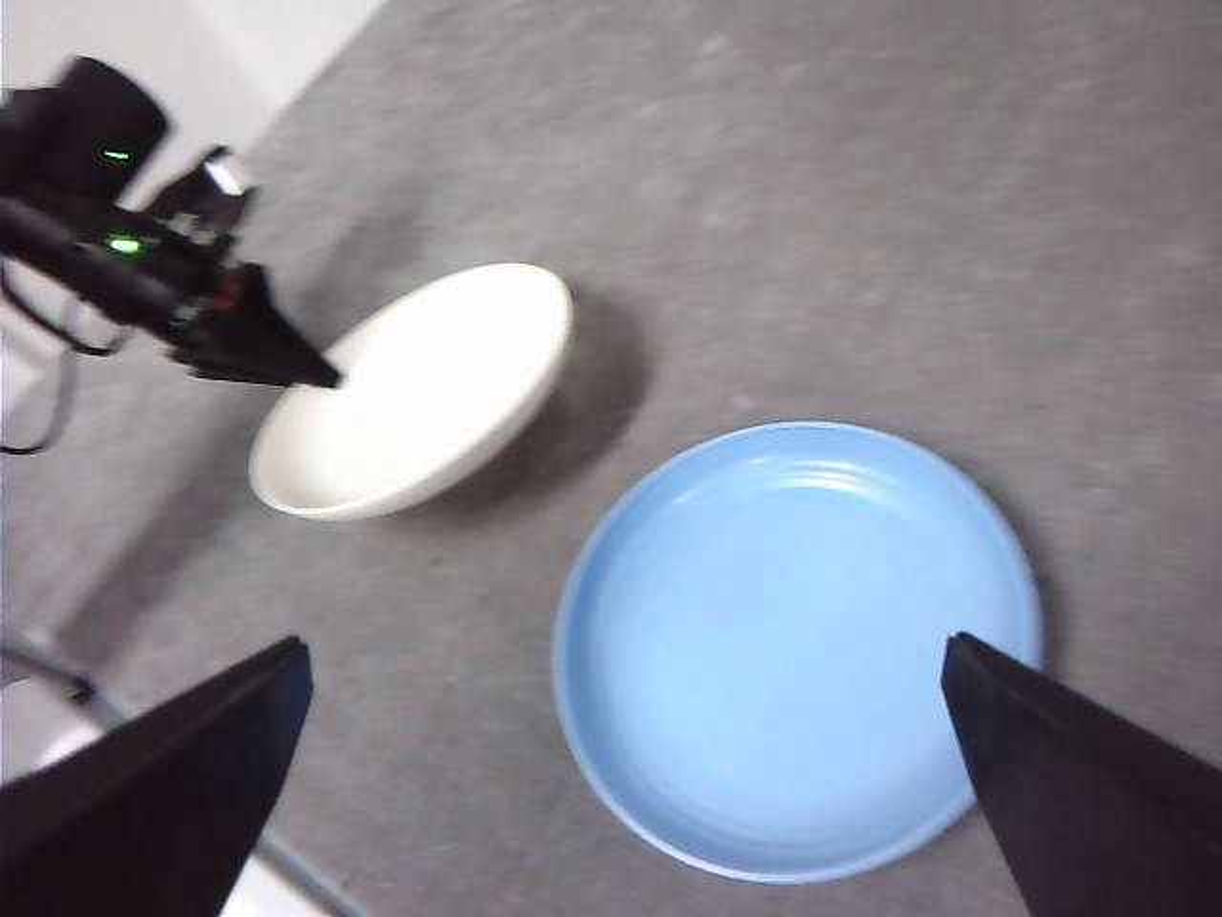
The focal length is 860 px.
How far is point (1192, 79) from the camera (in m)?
0.47
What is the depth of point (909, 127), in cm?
52.2
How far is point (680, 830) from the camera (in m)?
0.34
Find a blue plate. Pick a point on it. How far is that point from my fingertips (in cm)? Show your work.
Where the fingertips would meet: at (633, 662), depth: about 12.3 cm
Blue plate: at (804, 652), depth: about 37.0 cm
Forward = object depth - fingertip depth = 37.0 - 12.3 = 24.7 cm
Right of the fingertips: about 7.6 cm
Down from the fingertips: about 5.5 cm
Total distance = sqrt(forward^2 + right^2 + down^2) = sqrt(24.7^2 + 7.6^2 + 5.5^2) = 26.4 cm
